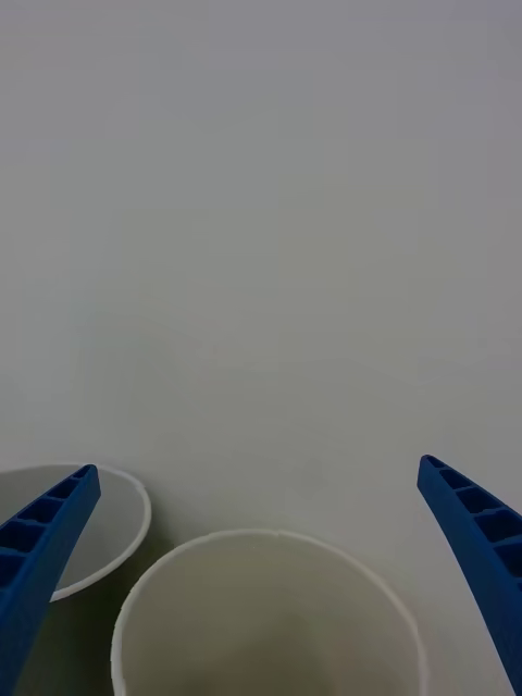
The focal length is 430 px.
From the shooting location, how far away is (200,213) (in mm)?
382

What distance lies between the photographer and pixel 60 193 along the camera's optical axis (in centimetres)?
44.6

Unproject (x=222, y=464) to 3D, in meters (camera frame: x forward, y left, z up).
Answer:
(0.411, 0.036, -0.112)

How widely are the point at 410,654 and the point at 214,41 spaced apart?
491mm

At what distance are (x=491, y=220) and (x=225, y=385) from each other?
0.248 m

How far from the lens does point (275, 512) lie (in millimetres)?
394

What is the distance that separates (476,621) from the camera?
0.331 meters

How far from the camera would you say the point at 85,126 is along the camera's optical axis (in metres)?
0.420

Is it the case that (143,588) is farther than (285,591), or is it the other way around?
(285,591)

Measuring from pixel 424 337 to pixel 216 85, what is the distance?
0.891 feet

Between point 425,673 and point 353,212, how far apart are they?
0.318 metres

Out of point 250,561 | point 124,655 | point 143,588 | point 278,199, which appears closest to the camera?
point 124,655

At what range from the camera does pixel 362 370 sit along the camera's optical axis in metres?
0.337

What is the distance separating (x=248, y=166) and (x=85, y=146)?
0.185m

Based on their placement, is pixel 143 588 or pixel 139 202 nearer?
pixel 143 588

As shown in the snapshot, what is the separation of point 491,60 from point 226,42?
20.4cm

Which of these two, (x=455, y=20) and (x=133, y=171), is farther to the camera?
(x=133, y=171)

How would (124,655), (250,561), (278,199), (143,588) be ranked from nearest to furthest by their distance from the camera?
(124,655), (143,588), (278,199), (250,561)

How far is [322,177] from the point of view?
1.091ft

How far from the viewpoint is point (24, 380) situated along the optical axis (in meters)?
0.518

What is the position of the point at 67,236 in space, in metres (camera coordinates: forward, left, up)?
(0.452, 0.204, 0.120)

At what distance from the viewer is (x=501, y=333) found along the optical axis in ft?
0.964

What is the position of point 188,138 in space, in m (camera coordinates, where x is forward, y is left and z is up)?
(0.377, 0.063, 0.187)
